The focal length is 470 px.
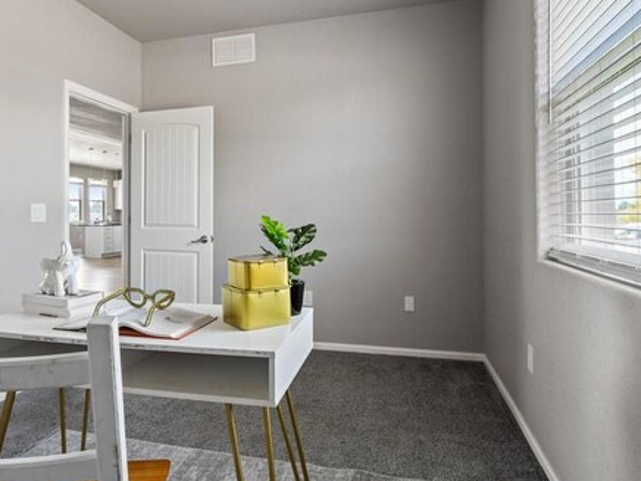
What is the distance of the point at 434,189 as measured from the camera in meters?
3.69

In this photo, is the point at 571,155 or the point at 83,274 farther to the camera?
the point at 83,274

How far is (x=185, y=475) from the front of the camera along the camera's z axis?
189 centimetres

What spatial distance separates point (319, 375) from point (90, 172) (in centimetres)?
915

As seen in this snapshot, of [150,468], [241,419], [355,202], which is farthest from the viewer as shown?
[355,202]

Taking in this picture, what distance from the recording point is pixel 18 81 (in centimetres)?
271

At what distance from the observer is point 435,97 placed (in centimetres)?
366

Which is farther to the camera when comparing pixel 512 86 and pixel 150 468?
pixel 512 86

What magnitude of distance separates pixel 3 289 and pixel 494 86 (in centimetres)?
333

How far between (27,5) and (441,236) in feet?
10.8

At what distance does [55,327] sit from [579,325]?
5.56 ft

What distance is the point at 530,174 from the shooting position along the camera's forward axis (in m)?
2.33

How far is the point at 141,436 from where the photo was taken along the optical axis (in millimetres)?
2234

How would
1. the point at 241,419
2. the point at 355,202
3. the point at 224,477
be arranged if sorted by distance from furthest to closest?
1. the point at 355,202
2. the point at 241,419
3. the point at 224,477

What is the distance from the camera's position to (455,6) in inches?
142

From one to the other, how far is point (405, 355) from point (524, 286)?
1477 millimetres

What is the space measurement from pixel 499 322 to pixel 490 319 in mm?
307

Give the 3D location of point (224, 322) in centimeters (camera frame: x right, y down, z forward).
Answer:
(-29, 24, 137)

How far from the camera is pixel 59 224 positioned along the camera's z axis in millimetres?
3012

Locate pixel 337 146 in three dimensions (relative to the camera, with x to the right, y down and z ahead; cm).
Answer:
(12, -77, 381)

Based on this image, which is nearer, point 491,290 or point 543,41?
point 543,41

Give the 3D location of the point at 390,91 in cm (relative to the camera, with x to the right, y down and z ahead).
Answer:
(54, -117, 372)

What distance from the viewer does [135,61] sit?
4.01m
